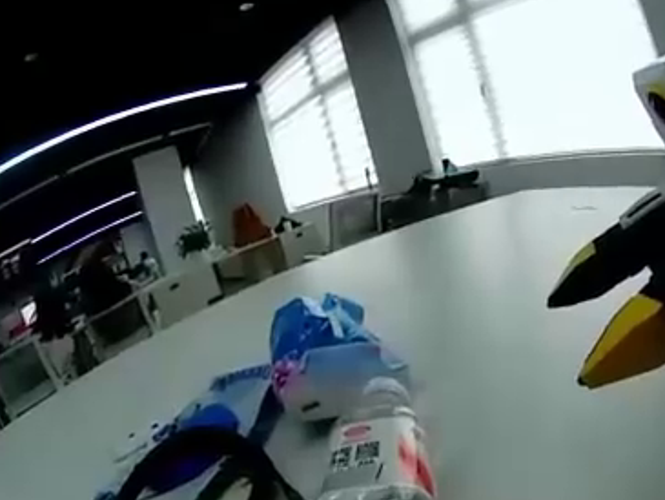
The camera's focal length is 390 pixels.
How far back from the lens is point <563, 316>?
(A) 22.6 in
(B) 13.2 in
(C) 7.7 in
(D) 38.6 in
B
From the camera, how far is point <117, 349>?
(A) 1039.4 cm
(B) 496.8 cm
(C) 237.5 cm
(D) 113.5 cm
C
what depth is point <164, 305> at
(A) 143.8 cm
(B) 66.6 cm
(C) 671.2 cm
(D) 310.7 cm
D
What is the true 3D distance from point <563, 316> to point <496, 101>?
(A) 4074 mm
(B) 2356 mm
B
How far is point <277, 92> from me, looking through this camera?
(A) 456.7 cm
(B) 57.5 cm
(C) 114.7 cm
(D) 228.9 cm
A
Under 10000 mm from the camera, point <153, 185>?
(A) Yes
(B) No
A
